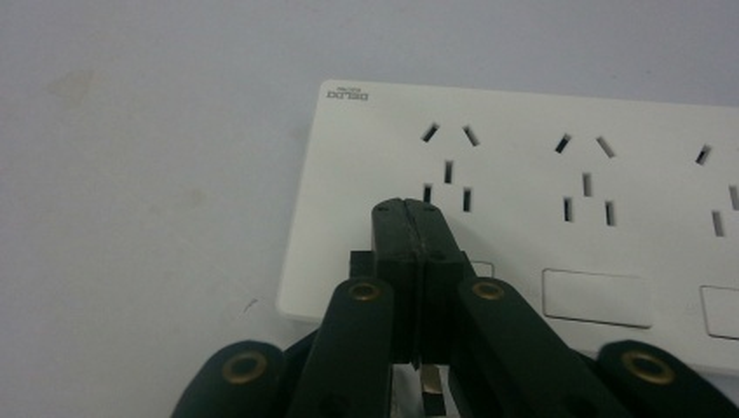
Can you tell how far pixel [624, 108] is from the camera, in cm? Answer in JSON. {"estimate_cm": 13}
Which of the power strip located at [523, 148] and pixel [637, 86] is at the front, depth-wise? Answer in JSON. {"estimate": "power strip located at [523, 148]"}
Determine whether pixel [511, 185] or pixel [236, 227] is closer to the camera. Answer in JSON. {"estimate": "pixel [511, 185]"}
Measure how far the power strip located at [523, 148] and pixel [243, 37] are from each other. Give it in cm. Answer in JSON. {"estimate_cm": 14}
